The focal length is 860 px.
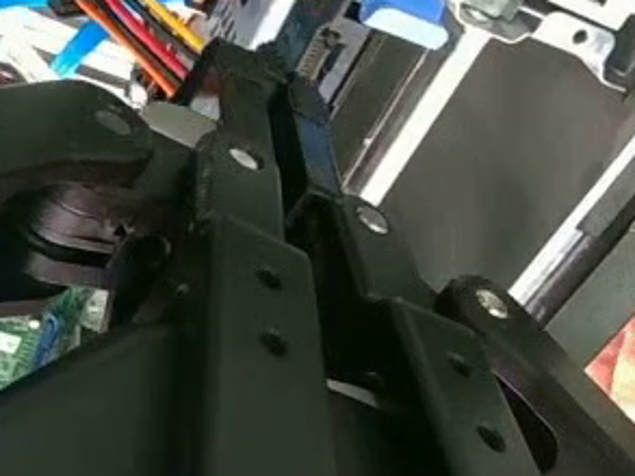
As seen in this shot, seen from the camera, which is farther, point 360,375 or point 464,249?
point 464,249

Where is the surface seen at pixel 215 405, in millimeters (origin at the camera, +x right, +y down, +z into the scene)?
(-8, 14, 71)

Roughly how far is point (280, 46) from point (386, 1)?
2.6cm

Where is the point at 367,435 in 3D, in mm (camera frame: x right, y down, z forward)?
(5, 20, 90)

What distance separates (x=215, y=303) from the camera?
83 millimetres

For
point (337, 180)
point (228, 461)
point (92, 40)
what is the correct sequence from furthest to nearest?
point (92, 40) > point (337, 180) > point (228, 461)

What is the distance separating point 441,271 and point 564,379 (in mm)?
163

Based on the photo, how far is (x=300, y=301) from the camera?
0.091 meters

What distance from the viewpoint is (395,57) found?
0.182 meters

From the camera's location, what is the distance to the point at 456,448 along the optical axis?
84 mm

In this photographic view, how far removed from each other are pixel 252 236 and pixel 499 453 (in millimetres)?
33

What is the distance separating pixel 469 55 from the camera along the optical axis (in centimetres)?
18.3

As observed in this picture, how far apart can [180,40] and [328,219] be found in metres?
0.056

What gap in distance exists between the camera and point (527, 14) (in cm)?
17.6

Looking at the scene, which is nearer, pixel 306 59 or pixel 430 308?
pixel 430 308

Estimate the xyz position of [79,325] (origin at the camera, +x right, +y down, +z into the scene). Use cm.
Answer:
(-10.4, 3.8, 37.1)

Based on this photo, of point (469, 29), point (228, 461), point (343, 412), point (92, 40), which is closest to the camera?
point (228, 461)

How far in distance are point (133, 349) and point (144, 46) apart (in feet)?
0.311

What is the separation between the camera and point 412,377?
0.309 feet

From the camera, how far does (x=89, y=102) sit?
0.359 ft

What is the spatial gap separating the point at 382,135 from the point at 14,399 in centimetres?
13.5

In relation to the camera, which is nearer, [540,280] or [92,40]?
[540,280]

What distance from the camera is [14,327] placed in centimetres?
39.5
